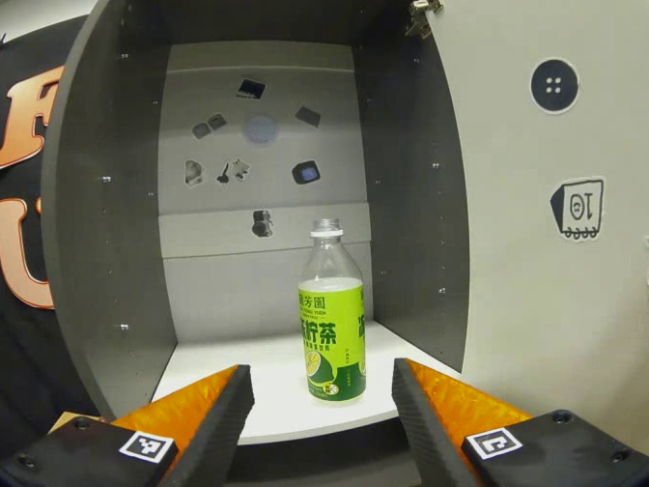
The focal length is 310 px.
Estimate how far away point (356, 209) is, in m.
0.53
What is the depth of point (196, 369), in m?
0.36
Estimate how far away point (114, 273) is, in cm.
25.7
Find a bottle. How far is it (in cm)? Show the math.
Location: (332, 279)
Edge pixels: (300, 311), (363, 308)
Span in pixels = √((363 - 300)² + (311 - 308)²) = 63 px
True span ≈ 5.6 cm
Depth = focal length · true span / span in pixels = 310 · 5.6 / 63 = 27.6 cm
